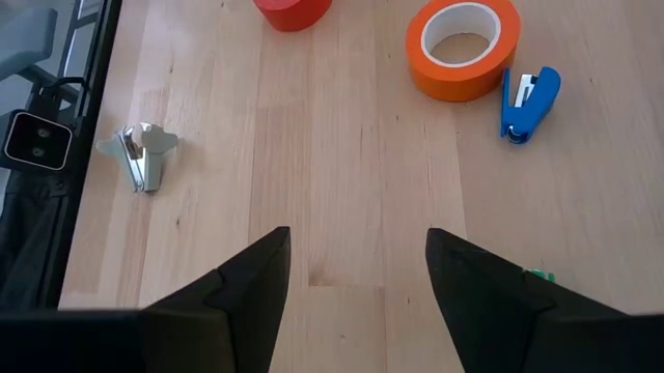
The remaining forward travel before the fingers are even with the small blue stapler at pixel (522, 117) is 8 cm.
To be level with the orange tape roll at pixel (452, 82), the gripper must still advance 10 cm.
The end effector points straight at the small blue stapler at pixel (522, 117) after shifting 9 cm to the right and 3 cm up.
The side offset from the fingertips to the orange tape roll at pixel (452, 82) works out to 6 cm to the right.
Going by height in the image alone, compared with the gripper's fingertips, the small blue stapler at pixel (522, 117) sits higher.
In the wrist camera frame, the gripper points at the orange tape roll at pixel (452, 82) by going up.
